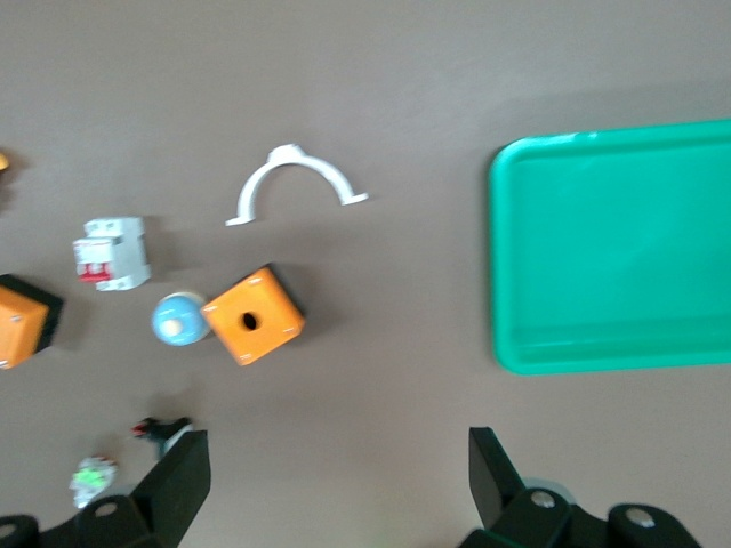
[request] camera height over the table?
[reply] 49.5 centimeters.
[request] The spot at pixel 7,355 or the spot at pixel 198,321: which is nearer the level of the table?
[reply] The spot at pixel 198,321.
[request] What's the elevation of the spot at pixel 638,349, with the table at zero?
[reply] 1.5 centimeters.
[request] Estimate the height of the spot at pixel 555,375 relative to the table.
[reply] 0.0 centimeters.
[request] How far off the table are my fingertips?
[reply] 35.3 centimeters.
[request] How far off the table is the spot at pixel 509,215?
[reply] 1.8 centimeters.
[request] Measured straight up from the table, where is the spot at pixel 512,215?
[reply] 0.0 centimeters.
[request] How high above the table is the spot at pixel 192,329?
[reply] 3.7 centimeters.
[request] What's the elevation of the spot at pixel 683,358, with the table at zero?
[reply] 2.5 centimeters.
